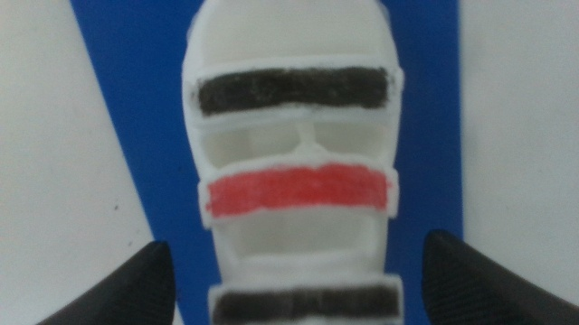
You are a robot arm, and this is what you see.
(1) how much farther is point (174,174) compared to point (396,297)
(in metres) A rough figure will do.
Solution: 0.03
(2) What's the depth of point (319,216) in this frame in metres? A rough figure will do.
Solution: 0.09
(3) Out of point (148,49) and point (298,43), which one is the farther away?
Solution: point (148,49)
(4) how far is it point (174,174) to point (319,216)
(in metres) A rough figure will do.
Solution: 0.06
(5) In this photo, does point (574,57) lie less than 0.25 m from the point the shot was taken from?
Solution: yes
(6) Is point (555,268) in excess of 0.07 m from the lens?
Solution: yes
